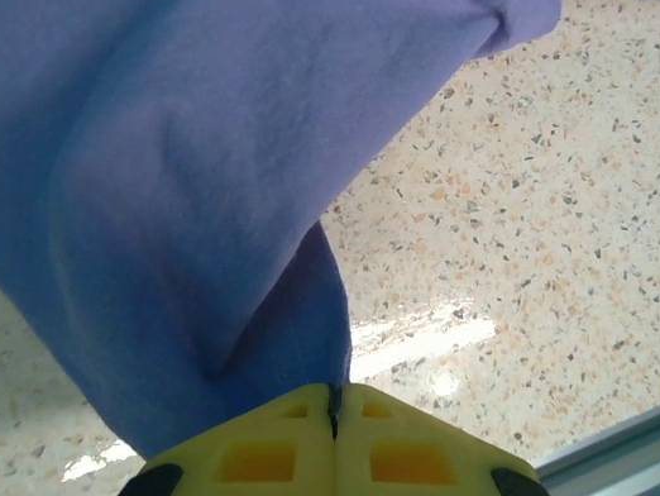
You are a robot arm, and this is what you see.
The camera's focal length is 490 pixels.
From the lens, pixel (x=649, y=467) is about 19.9cm away.
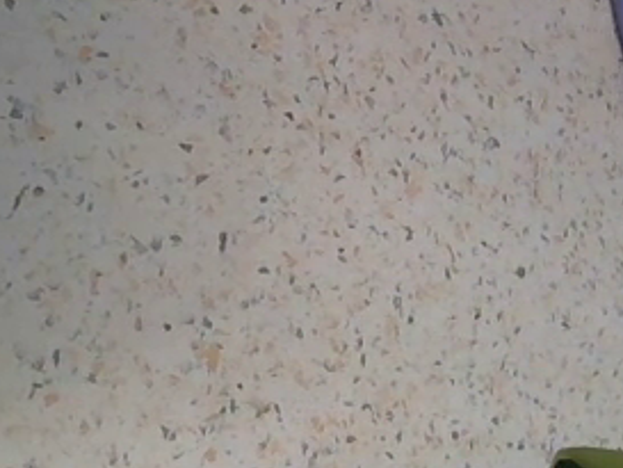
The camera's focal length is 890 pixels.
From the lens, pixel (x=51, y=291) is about 16.3cm away.
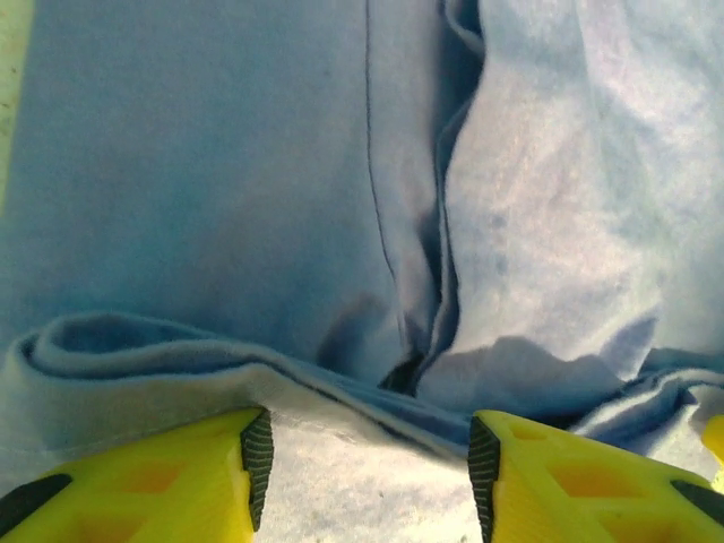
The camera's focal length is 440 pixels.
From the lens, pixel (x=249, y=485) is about 8.0cm away.
